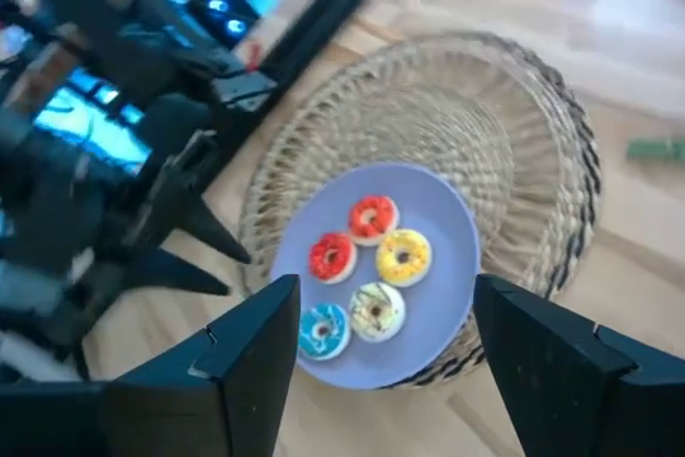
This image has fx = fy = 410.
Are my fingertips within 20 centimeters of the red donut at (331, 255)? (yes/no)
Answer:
No.
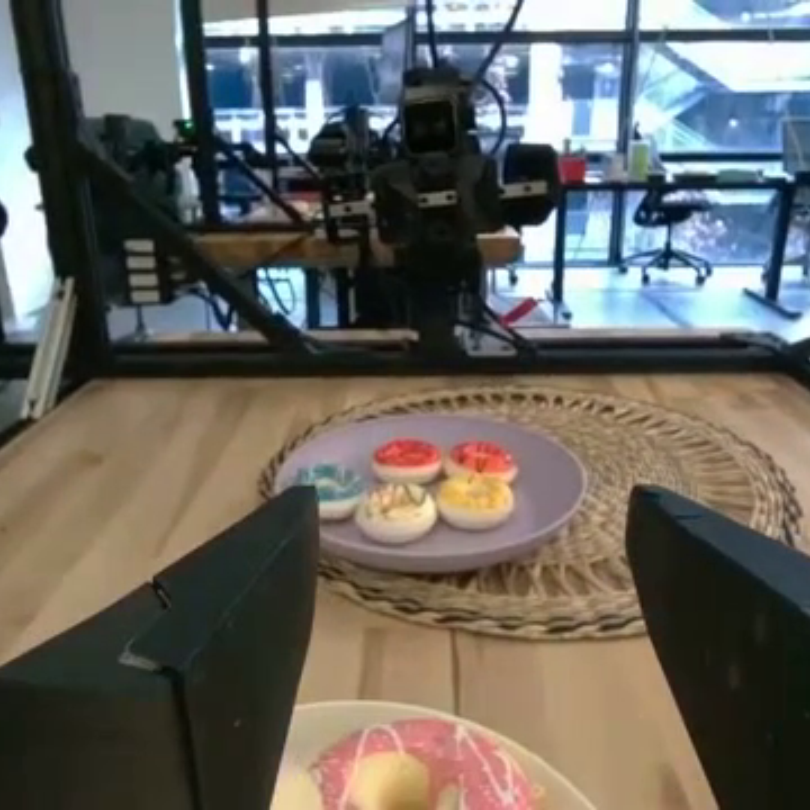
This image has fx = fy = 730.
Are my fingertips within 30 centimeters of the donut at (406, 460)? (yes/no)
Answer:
No.
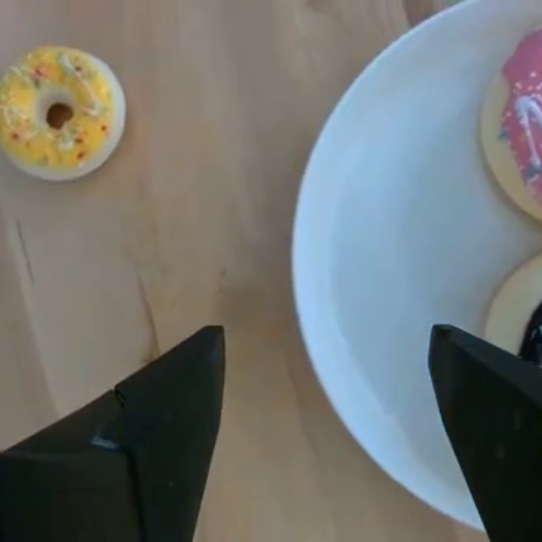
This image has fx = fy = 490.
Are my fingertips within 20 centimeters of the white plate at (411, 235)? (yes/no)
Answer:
Yes.
